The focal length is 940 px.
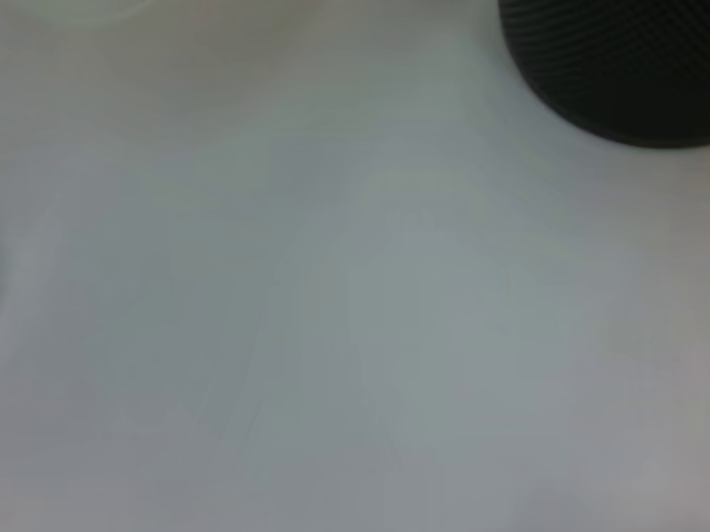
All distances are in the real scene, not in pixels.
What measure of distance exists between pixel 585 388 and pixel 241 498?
0.080 metres

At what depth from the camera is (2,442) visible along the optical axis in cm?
22.9

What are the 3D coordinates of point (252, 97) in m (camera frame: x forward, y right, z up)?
(0.240, -0.026, 0.043)

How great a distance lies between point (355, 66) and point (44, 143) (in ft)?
0.275

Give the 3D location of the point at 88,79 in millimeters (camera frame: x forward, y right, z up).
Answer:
(251, -70, 49)

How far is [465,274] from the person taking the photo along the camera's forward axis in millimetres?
215

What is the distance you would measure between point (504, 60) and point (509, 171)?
0.029 metres

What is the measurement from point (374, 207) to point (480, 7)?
0.186 feet

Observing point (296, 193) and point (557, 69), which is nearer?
point (557, 69)

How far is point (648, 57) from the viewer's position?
177mm

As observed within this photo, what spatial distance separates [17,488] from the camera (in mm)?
225

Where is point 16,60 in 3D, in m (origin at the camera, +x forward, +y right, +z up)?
(0.258, -0.091, 0.055)

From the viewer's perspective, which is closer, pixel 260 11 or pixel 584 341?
pixel 584 341

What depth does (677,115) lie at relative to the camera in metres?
0.196

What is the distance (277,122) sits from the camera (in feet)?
0.774

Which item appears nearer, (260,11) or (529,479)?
(529,479)

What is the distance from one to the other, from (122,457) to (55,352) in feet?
0.105

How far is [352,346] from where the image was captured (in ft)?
0.710

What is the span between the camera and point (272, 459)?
0.214 metres

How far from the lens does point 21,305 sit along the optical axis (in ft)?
0.781
